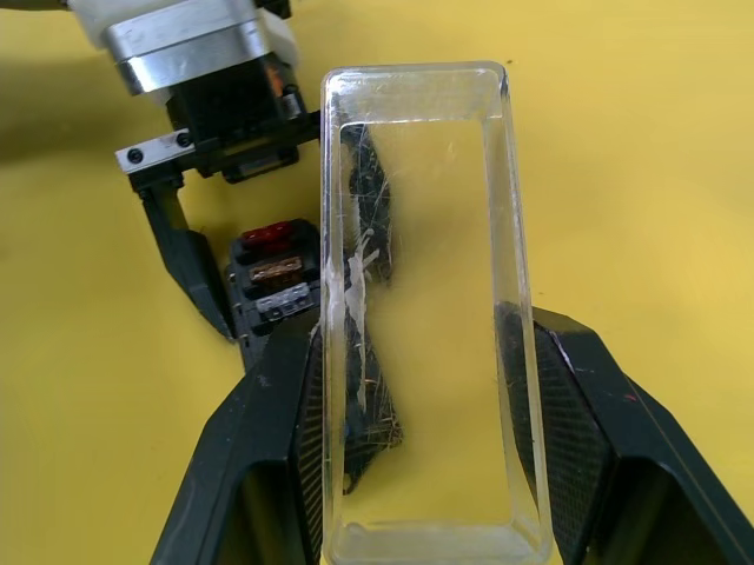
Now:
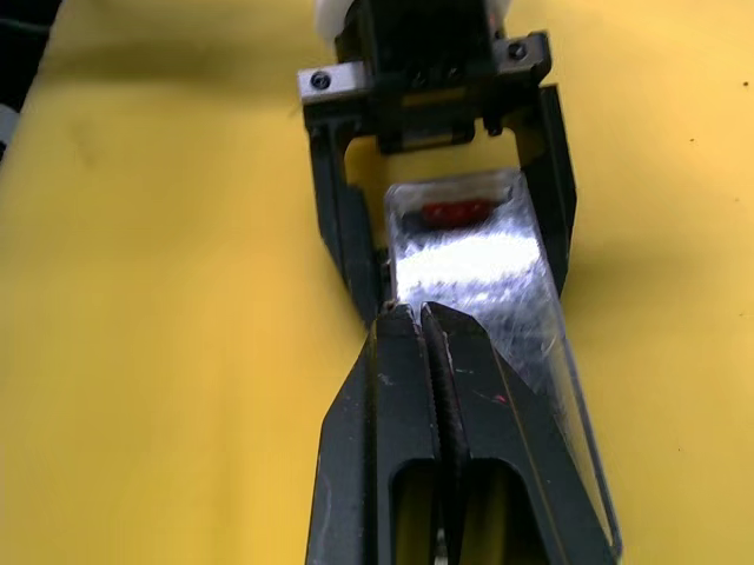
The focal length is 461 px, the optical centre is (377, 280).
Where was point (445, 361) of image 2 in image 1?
on the gripper
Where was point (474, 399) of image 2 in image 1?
on the gripper
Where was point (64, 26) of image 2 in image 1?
out of view
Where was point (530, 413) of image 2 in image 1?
on the gripper
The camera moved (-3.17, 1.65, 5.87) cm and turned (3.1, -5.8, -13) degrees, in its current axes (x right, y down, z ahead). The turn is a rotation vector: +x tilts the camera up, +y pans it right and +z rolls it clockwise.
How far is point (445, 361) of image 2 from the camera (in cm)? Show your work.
Match in image 1: it moves with the camera, so can't triangulate
Estimated depth ≈ 7.1 cm
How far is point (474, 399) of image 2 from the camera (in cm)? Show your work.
Match in image 1: it moves with the camera, so can't triangulate
Estimated depth ≈ 6.4 cm
